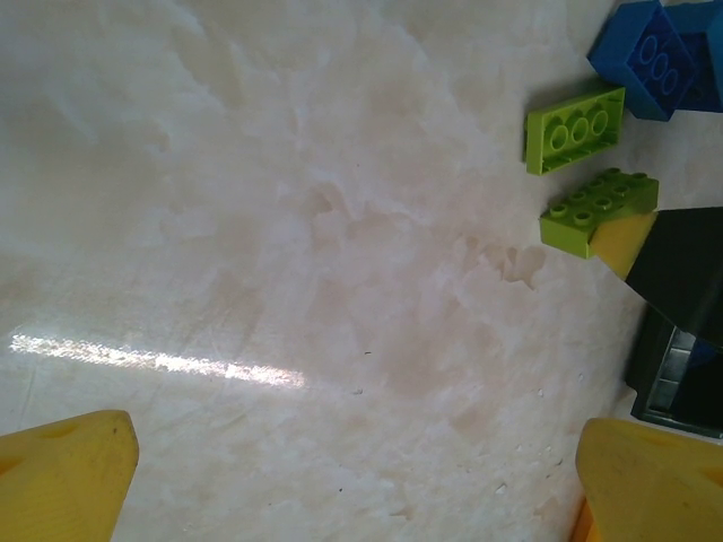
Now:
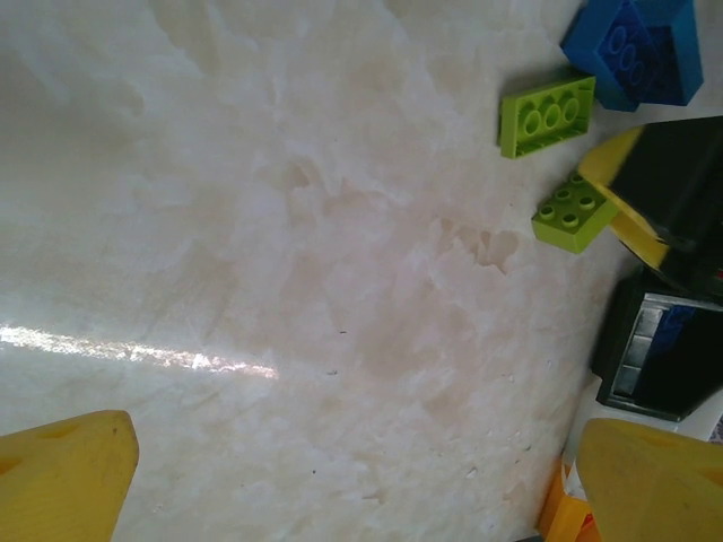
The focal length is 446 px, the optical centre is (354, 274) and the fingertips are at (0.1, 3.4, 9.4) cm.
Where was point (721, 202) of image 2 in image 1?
out of view
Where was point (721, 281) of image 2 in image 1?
out of view
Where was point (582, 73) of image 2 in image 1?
[611, 85]
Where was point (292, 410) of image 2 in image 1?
[318, 430]
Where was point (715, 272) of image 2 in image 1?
out of view
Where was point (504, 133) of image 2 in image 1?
[530, 149]
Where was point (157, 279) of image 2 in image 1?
[185, 307]
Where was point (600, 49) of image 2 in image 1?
[630, 59]
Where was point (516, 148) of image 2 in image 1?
[543, 164]
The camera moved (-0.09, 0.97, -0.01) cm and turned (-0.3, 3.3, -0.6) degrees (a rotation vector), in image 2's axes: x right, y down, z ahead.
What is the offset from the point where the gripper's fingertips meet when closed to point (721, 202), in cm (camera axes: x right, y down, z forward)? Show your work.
Same point in image 1: out of view, so can't triangulate
Depth ≈ 20.1 cm
Right of the camera ≈ 16.8 cm
Down from the camera ≈ -3.3 cm
Offset = (right, down, depth) − fingertips = (16.8, -3.3, 20.1) − (0.1, 3.4, 9.4) = (16.7, -6.7, 10.7) cm
Would closing now pinch that exact spot? no
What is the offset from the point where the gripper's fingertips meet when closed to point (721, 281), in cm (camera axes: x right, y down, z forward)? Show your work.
Same point in image 1: out of view, so can't triangulate
Depth ≈ 22.7 cm
Right of the camera ≈ 19.0 cm
Down from the camera ≈ 0.4 cm
Offset = (right, down, depth) − fingertips = (19.0, 0.4, 22.7) − (0.1, 3.4, 9.4) = (18.9, -3.0, 13.3) cm
Would closing now pinch that exact spot? no
